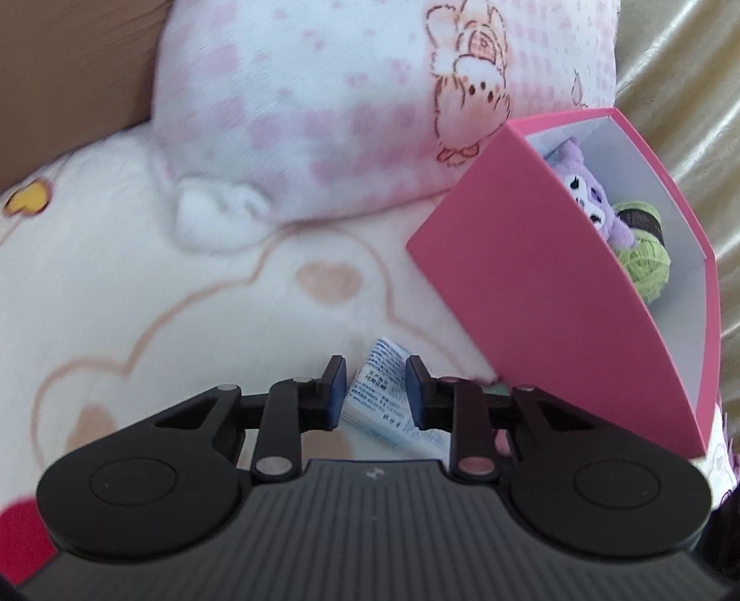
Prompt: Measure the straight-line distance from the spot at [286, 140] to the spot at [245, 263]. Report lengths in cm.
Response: approx. 6.5 cm

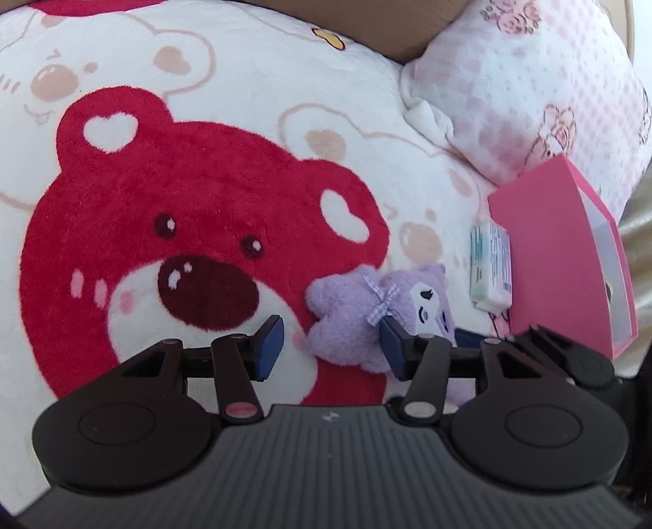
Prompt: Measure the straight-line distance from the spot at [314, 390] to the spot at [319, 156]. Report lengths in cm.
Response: approx. 14.8 cm

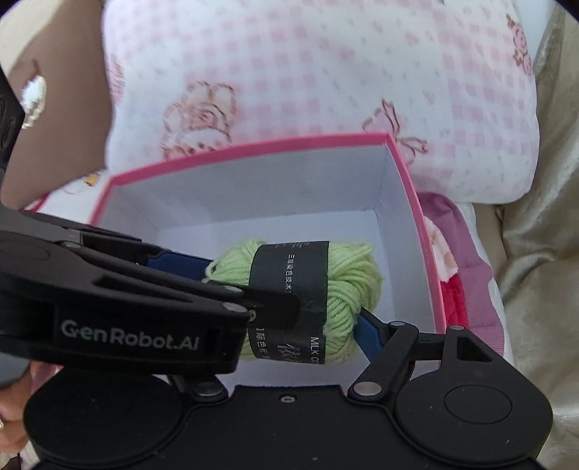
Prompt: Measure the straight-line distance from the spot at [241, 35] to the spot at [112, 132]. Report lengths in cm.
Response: approx. 20.1 cm

